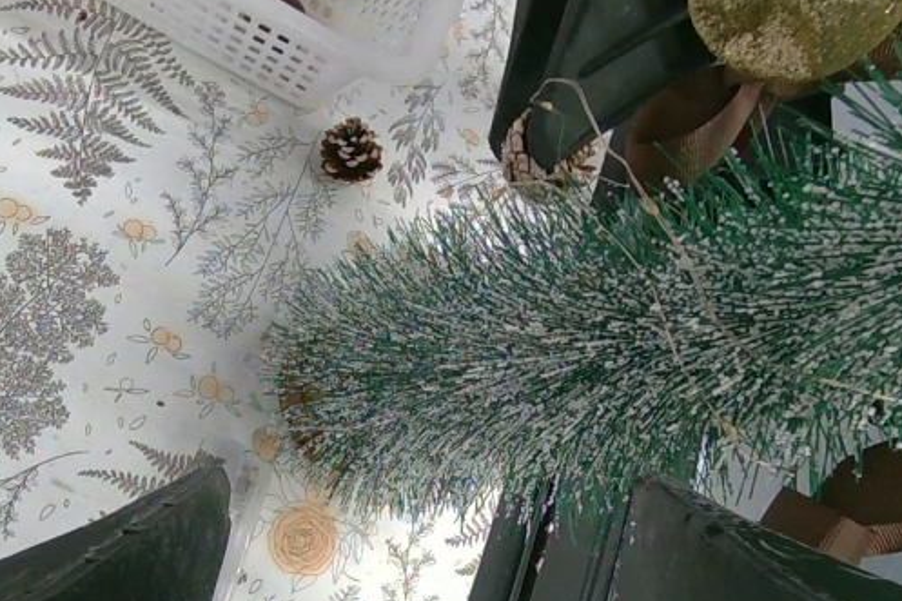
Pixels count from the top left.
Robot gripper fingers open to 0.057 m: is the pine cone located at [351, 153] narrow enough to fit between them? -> yes
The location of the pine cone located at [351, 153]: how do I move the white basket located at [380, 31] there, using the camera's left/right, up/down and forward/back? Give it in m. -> left: 0.017 m, then down: 0.073 m, then forward: 0.002 m
